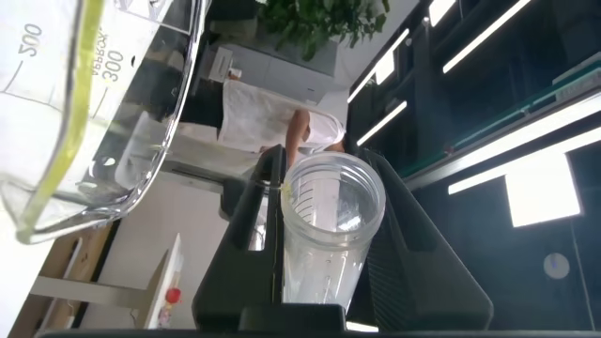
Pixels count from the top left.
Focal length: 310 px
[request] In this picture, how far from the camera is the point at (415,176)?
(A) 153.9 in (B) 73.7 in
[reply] A
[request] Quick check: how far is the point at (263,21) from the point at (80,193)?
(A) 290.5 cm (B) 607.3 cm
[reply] A
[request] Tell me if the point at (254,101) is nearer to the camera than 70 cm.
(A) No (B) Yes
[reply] A
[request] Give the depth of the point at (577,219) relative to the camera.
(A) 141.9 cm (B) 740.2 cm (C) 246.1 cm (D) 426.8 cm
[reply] C
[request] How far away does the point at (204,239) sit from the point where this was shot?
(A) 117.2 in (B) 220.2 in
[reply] A
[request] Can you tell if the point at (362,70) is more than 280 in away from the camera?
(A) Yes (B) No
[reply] B
